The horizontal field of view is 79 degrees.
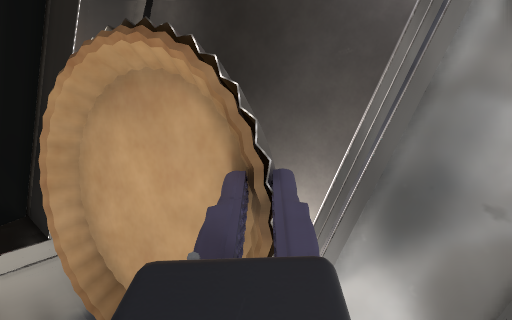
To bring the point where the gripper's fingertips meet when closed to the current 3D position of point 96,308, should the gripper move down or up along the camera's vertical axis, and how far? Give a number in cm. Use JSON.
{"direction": "down", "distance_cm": 9.7}

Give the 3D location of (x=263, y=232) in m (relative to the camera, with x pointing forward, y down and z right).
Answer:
(0.150, 0.035, 0.004)

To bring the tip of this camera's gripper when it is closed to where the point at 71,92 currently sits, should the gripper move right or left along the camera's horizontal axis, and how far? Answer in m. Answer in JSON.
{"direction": "left", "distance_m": 0.132}

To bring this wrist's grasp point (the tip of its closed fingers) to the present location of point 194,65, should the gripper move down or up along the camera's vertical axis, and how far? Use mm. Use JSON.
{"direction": "up", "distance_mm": 60}

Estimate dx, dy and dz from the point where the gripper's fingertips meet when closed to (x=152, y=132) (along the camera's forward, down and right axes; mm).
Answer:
(37, -31, -70)

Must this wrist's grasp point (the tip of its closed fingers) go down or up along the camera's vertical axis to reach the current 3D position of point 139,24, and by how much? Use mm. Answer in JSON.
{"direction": "up", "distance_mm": 95}

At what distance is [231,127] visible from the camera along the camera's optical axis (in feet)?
0.51

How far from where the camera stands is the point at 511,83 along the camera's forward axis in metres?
0.78

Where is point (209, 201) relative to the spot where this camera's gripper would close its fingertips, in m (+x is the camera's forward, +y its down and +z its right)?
(0.022, 0.012, -0.030)

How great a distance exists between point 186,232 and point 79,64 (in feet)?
0.43

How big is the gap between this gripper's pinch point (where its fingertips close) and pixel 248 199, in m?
0.01

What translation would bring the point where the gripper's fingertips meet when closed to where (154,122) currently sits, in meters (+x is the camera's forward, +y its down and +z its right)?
(0.035, -0.037, -0.068)

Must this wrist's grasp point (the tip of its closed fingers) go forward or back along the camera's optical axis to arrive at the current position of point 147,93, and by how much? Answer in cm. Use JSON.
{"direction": "forward", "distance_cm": 3.5}

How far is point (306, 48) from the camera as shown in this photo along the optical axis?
1.495 feet

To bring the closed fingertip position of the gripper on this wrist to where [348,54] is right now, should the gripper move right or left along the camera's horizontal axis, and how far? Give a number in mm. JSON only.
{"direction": "right", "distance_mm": 124}

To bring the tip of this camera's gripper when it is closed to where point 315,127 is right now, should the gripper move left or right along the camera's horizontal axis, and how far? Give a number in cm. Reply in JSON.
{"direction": "right", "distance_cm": 8.6}

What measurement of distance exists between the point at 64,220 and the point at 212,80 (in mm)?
184

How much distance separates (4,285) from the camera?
2.088 ft

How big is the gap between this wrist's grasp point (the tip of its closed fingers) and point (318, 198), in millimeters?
322

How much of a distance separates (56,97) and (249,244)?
17.0 cm
